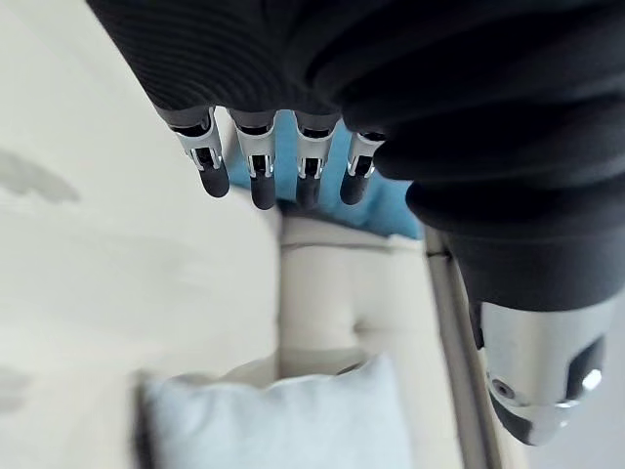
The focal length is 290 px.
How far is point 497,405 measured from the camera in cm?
11.3

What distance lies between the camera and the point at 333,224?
798 mm

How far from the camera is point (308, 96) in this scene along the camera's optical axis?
0.08m

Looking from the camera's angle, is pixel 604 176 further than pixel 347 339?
No

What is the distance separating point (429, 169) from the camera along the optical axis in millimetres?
63

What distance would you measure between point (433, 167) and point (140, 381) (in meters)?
0.35

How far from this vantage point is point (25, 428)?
203mm

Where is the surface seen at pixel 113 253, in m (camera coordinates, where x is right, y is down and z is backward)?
(-0.199, 0.010, -0.286)

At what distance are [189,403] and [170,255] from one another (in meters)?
0.17

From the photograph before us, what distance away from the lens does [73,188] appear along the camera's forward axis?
0.848 feet

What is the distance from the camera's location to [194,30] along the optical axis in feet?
0.20

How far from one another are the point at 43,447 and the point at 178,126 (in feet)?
0.87

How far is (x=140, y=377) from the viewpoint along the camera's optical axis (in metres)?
0.30

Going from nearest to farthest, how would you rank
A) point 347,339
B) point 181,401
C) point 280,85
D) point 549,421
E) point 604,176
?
point 604,176
point 280,85
point 549,421
point 181,401
point 347,339

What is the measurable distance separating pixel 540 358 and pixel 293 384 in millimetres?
359

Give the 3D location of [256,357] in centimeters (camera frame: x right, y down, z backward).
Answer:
(-11.3, 19.9, -52.0)

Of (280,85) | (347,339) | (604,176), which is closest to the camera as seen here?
(604,176)

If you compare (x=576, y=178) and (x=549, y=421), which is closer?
(x=576, y=178)

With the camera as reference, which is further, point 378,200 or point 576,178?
point 378,200

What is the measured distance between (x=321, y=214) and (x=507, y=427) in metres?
0.71

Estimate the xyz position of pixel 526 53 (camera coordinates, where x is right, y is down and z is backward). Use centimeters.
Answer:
(2.9, -2.7, -4.2)

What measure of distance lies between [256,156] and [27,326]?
0.703ft

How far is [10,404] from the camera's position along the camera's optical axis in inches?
7.79
